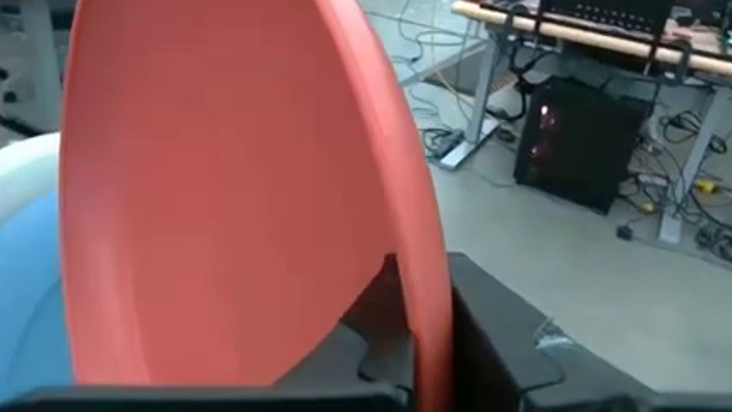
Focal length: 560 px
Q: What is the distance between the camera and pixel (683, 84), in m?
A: 2.194 m
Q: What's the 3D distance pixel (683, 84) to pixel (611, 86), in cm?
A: 27.2 cm
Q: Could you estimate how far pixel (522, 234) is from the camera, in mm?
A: 2311 mm
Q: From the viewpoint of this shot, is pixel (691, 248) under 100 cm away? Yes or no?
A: No
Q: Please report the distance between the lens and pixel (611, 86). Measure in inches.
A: 91.3 in
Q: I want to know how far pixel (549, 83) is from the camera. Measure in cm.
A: 245.8 cm
